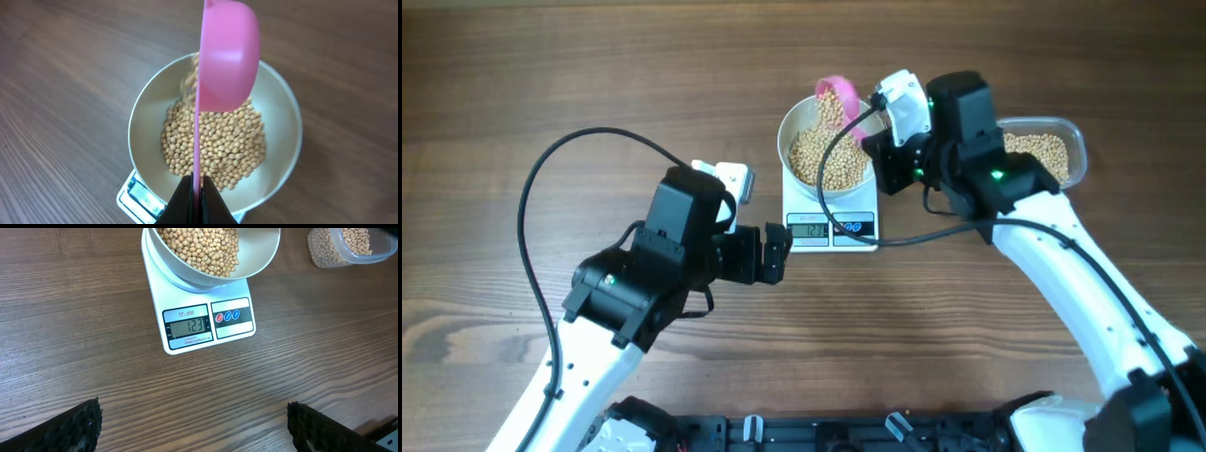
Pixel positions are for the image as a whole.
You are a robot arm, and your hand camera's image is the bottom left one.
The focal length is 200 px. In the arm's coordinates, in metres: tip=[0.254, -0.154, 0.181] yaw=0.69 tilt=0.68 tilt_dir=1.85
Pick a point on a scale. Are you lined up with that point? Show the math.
Scale: pixel (203, 324)
Where the gripper would land if lowered straight down: (155, 385)
Gap right in the image ≈ 0.062 m
Gap up in the image ≈ 0.086 m
Image right, in the arm's axes = (cos(yaw), sin(yaw)) = (cos(0.69), sin(0.69)) = (0.771, 0.637)
Image up, in the arm's axes = (-sin(yaw), cos(yaw)) = (-0.637, 0.771)
Move = gap right · image right + gap up · image up = 0.062 · (0.771, 0.637) + 0.086 · (-0.637, 0.771) = (-0.007, 0.106) m
Target = tip + move = (0.254, -0.154) + (-0.007, 0.106) = (0.247, -0.048) m
Length of the move = √((-0.007)² + 0.106²) = 0.106 m
Lined up (within 0.02 m)? 0.106 ≥ 0.02, so no
